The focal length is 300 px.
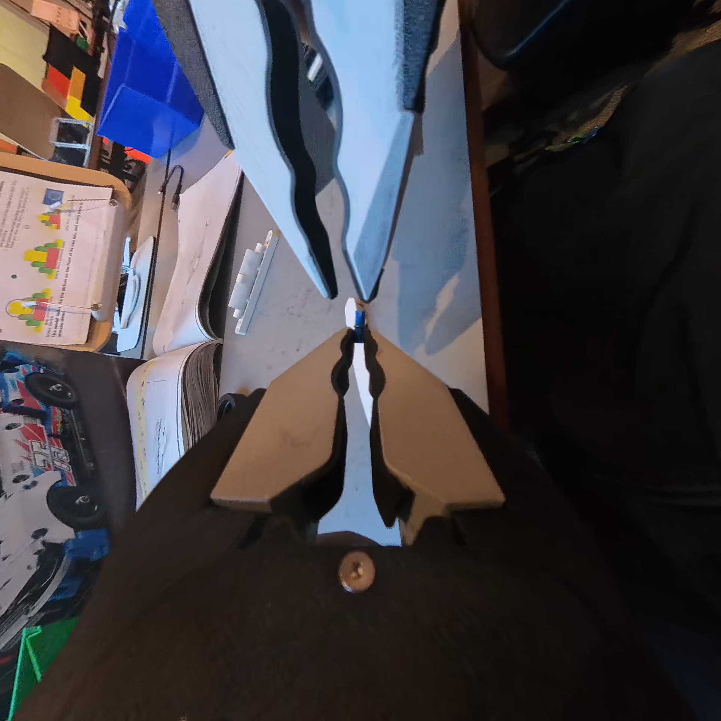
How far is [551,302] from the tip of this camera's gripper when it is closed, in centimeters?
14.1

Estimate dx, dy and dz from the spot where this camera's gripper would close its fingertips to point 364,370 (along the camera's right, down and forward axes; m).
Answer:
(0.003, 0.021, 0.041)

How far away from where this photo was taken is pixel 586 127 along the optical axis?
23.99 inches

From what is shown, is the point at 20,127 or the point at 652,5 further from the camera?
the point at 20,127

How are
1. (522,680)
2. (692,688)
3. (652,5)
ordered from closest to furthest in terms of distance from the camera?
(522,680) → (692,688) → (652,5)

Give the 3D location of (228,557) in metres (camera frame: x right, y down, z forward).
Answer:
(-0.023, 0.034, 0.052)

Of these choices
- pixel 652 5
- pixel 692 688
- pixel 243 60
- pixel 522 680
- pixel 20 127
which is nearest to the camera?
pixel 522 680

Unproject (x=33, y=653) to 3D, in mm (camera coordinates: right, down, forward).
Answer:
(-265, 237, 245)

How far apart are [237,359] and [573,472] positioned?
296mm

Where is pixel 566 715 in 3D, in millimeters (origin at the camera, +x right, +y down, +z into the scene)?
(25, 43, 37)

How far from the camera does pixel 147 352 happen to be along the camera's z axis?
520 mm

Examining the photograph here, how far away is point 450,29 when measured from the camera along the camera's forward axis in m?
0.185

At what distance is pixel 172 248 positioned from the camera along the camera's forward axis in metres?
0.507

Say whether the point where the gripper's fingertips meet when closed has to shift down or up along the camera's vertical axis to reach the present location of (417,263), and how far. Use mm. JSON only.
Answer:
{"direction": "up", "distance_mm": 42}

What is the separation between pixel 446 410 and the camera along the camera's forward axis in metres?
0.087

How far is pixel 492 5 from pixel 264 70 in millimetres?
193

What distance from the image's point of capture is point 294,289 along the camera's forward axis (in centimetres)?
25.7

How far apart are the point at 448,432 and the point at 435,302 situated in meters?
0.102

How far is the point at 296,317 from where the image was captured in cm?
25.0

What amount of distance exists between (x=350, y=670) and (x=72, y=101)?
9.285 ft

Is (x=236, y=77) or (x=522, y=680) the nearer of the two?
(x=522, y=680)

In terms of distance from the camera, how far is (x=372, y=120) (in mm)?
88

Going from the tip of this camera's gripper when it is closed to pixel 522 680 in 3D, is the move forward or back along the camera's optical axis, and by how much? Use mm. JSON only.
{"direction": "back", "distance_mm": 113}

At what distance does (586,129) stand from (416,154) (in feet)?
2.211

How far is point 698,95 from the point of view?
0.157 m

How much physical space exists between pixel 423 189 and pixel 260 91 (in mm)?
113

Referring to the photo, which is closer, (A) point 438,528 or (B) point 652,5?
(A) point 438,528
